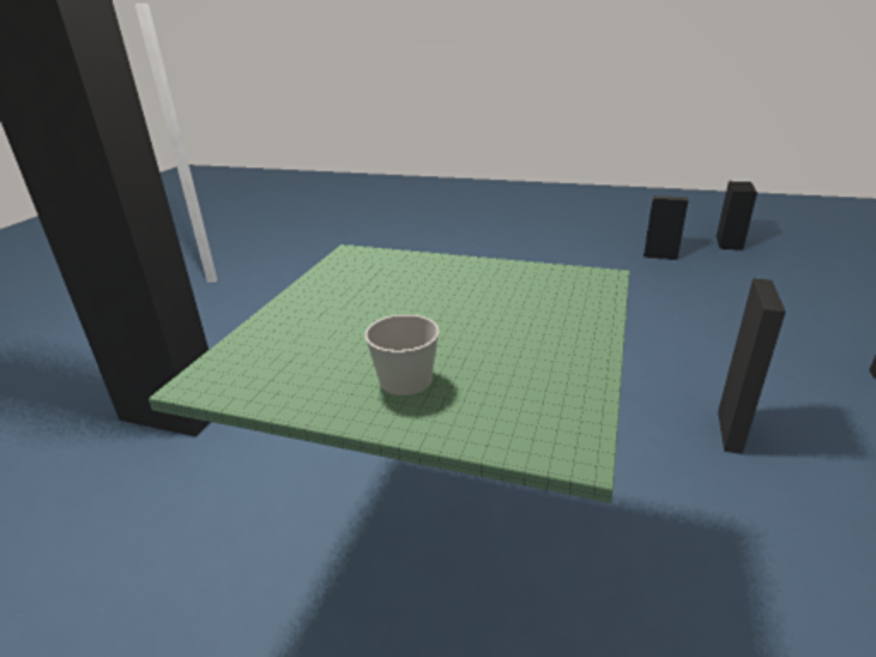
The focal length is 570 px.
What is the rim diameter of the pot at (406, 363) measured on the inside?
About 5.1 inches
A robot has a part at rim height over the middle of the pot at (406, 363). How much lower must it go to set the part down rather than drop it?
About 3.9 inches
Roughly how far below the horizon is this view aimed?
About 30°
